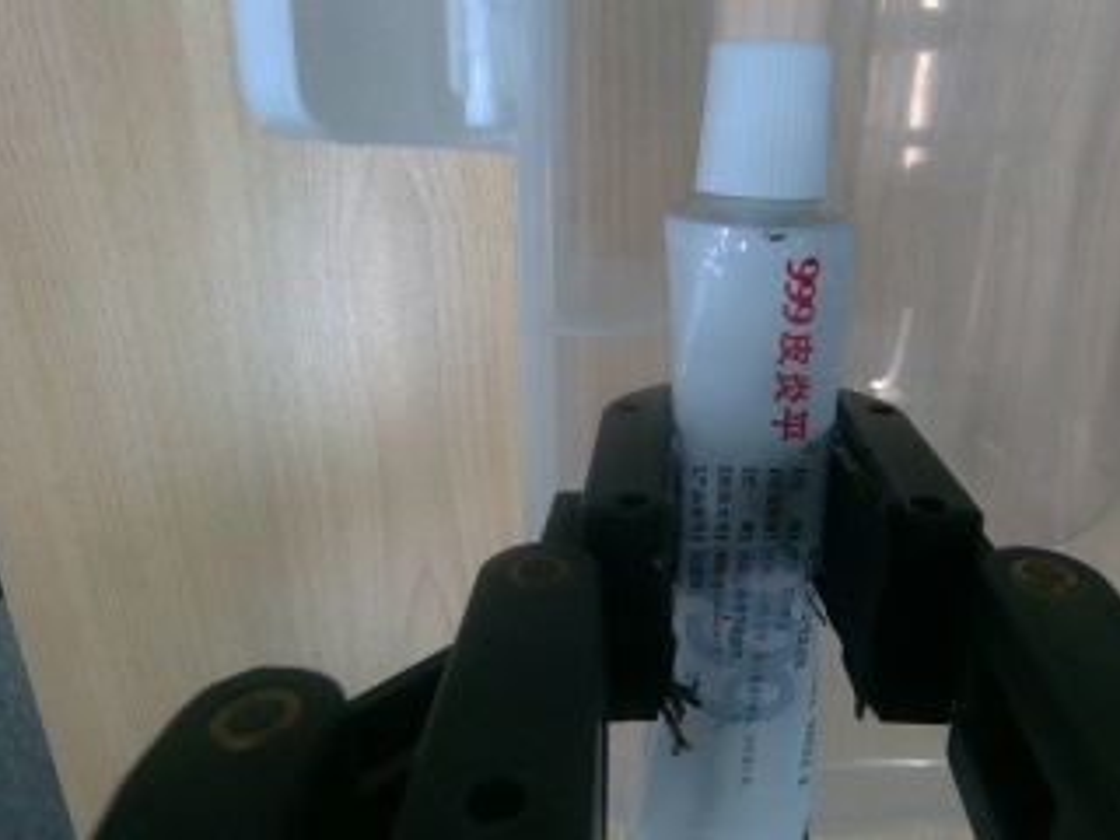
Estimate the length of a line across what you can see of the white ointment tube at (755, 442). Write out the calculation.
Real span: about 1.8 cm
Edge pixels: (676, 438), (826, 446)
Apparent span = sqrt((826 - 676)^2 + (446 - 438)^2) = 150 px
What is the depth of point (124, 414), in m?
0.22
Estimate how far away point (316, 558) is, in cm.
23.5
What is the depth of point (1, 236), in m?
0.20
